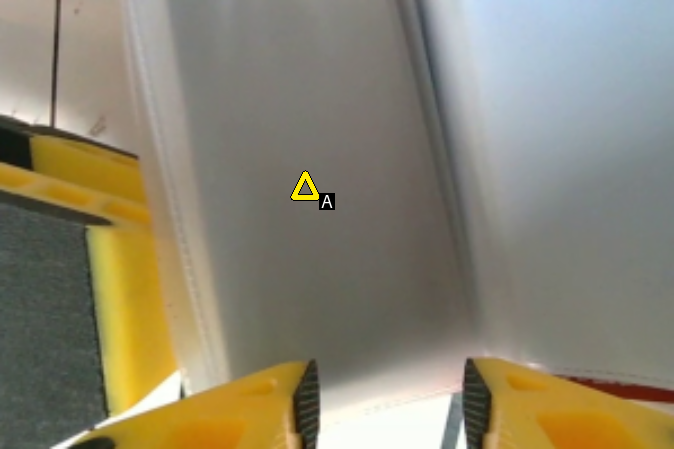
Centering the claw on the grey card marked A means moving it 0.7 inches to the left and 1.1 inches up.
